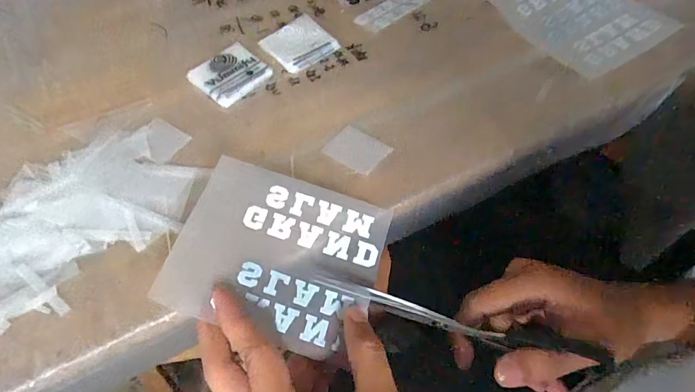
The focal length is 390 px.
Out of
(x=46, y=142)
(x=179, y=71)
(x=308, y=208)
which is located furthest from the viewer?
(x=179, y=71)

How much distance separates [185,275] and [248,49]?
225mm

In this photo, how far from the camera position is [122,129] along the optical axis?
0.323 m

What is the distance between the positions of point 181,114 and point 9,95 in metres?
0.156

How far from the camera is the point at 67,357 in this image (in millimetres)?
223

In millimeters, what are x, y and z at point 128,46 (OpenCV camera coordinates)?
(-214, -146, 385)

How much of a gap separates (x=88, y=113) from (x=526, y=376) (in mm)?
380

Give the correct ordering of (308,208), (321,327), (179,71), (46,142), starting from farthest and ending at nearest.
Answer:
1. (179,71)
2. (46,142)
3. (308,208)
4. (321,327)

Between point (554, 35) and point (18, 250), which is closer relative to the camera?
point (18, 250)

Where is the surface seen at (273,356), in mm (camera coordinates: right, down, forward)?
(-37, 80, 198)

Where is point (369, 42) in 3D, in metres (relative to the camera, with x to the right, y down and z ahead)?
(0.021, -0.145, 0.376)

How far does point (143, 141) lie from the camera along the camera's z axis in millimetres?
313

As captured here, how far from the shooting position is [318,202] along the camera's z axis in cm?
26.4

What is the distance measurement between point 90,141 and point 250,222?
0.167 metres

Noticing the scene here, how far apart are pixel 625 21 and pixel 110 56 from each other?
1.608 feet

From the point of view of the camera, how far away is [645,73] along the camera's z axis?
13.28 inches

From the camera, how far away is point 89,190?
0.285 meters

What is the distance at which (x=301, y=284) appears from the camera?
0.245m

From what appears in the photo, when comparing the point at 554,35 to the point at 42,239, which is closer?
the point at 42,239

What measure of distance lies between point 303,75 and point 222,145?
0.326 feet

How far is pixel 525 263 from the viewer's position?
0.275 m

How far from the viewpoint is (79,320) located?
0.769ft

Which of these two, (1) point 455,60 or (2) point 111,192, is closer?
(2) point 111,192
